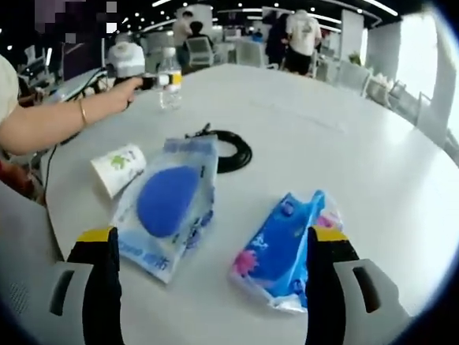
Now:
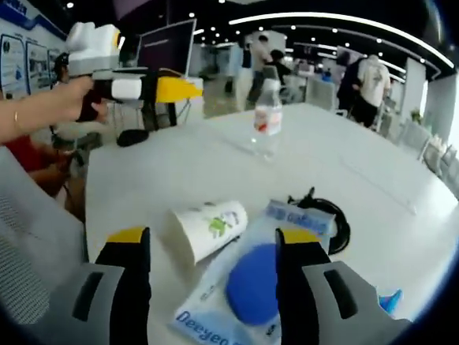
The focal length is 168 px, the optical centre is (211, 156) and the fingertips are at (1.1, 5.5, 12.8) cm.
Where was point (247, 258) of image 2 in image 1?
[148, 184]
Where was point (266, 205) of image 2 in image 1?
[163, 144]
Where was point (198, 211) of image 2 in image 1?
[104, 155]
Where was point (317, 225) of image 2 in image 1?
[203, 147]
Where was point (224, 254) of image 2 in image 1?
[132, 185]
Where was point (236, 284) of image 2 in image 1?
[143, 206]
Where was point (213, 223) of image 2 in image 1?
[114, 160]
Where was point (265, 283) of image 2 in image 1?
[165, 200]
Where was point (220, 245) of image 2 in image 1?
[128, 179]
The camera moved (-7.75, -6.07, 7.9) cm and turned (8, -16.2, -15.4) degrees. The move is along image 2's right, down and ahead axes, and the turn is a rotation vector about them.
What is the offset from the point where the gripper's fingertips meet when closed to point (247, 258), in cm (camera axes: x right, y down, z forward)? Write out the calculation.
In image 1: (148, 184)
Lens distortion: too large to triangulate
Depth by eye ≈ 16.3 cm
Right of the camera ≈ 4.1 cm
Down from the camera ≈ 11.7 cm
Offset = (right, down, depth) - fingertips = (4.1, 11.7, 16.3) - (1.1, 5.5, 12.8) = (3.0, 6.2, 3.5) cm
Would closing now pinch that exact spot? no
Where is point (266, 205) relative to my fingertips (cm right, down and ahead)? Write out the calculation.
In image 1: (163, 144)
Lens distortion: too large to triangulate
Depth by eye ≈ 25.1 cm
Right of the camera ≈ 8.7 cm
Down from the camera ≈ 7.9 cm
Offset = (right, down, depth) - fingertips = (8.7, 7.9, 25.1) - (1.1, 5.5, 12.8) = (7.6, 2.4, 12.3) cm
Would closing now pinch that exact spot? no
